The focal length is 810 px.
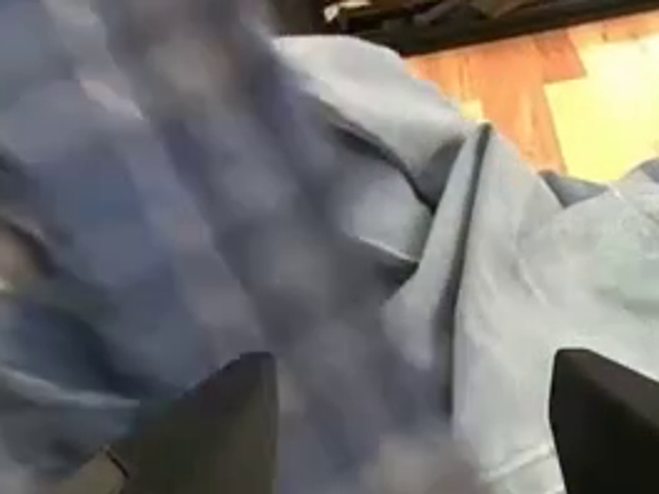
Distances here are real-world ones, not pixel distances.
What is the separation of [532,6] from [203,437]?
0.664 m

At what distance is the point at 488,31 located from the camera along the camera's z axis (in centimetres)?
68.3

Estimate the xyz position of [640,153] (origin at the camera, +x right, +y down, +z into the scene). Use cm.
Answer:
(20.1, -6.0, 52.4)

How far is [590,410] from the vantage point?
0.296 feet

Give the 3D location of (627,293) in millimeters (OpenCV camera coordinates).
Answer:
(133, 21, 360)

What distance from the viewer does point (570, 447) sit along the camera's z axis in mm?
97

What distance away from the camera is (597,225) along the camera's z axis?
0.380 m

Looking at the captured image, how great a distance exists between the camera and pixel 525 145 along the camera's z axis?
559 mm

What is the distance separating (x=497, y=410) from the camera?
0.315 m

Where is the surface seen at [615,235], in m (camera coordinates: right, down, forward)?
(0.133, -0.005, 0.376)

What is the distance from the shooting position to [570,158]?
53.6 centimetres

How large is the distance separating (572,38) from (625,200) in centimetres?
31.3

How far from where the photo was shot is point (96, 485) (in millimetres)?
69

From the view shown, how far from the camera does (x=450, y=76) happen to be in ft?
2.158
